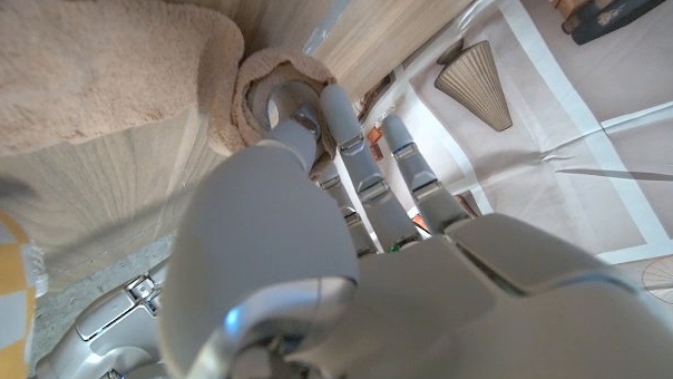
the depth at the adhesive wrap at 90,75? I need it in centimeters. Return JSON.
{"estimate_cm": 8.8}
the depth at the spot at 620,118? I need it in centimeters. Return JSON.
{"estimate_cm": 28.9}
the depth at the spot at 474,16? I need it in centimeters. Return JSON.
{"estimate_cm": 32.4}
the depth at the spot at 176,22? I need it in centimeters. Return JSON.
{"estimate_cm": 9.7}
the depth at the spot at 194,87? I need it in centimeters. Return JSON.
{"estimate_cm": 12.7}
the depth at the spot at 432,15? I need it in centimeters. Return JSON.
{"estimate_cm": 28.3}
